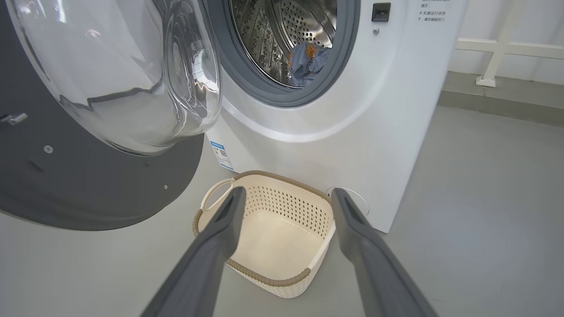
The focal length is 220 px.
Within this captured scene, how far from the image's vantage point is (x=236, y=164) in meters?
0.685

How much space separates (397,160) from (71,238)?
2.909ft

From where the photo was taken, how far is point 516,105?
2.516 ft

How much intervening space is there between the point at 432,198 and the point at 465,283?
0.217m

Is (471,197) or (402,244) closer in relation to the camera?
(402,244)

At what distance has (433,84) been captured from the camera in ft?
0.882

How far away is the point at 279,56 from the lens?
553 mm

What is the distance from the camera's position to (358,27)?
0.295 metres

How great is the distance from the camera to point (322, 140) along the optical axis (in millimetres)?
428

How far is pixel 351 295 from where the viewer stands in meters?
0.417

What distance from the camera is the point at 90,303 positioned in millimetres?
463

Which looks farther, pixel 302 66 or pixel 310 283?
pixel 302 66

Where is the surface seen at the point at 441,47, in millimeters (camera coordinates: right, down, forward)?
(184, -128, 243)

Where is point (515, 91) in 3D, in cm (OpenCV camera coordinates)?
(90.6, -25.7, 79.2)

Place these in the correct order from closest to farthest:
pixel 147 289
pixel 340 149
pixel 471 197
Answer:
pixel 340 149 < pixel 147 289 < pixel 471 197

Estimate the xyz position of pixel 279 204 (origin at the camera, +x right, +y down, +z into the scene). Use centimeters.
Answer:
(-0.5, 12.3, 56.4)

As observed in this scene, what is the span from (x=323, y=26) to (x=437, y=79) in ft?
1.534

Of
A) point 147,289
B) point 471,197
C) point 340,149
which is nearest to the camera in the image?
point 340,149

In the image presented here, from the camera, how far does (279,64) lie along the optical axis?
0.550 metres

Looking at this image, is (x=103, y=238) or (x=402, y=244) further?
(x=103, y=238)

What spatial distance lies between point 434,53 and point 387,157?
17.1 centimetres

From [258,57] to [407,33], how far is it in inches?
13.96

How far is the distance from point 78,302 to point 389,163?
0.729 meters
